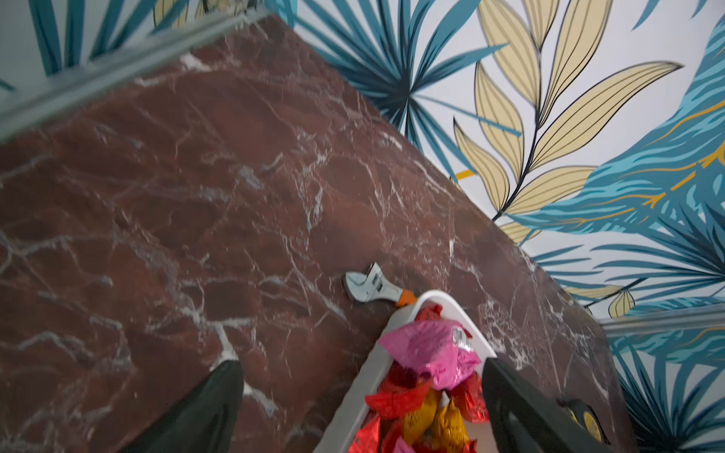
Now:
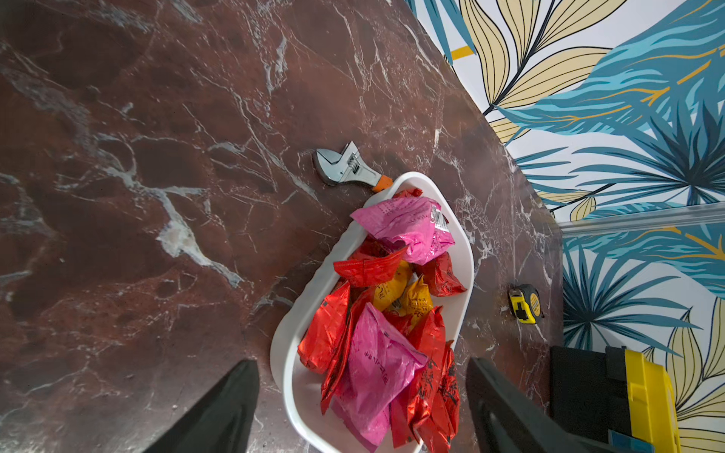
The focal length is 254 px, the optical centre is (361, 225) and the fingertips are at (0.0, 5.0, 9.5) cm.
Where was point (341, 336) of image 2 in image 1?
out of view
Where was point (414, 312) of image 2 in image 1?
[448, 444]
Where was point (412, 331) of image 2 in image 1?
out of view
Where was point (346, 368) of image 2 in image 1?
out of view
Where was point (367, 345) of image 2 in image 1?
out of view
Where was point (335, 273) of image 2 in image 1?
[366, 404]
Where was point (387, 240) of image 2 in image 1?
[414, 370]
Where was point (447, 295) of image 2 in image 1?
[482, 421]
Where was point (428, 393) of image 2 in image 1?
out of view
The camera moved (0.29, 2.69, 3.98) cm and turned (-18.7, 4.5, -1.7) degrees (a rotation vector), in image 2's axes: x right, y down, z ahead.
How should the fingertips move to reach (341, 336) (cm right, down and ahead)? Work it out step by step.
In image 1: out of view, so can't triangulate
Depth by eye ~ 18.5 cm
Right of the camera ~ -1.5 cm
Down from the camera ~ 7.6 cm
From the fingertips = (right, down, depth) - fingertips = (-1.5, 7.6, 18.5) - (0.0, 5.0, 9.5) = (-1.5, 2.6, 9.0) cm
Between the fingers? no
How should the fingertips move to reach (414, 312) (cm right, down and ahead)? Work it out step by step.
In image 1: (448, 444)
Lens distortion: small, but non-square pixels can throw off triangulation
Depth by eye ~ 27.0 cm
Right of the camera ~ 5.6 cm
Down from the camera ~ 8.6 cm
From the fingertips = (right, down, depth) - fingertips = (5.6, 8.6, 27.0) - (0.0, 5.0, 9.5) = (5.6, 3.6, 17.5) cm
Between the fingers? no
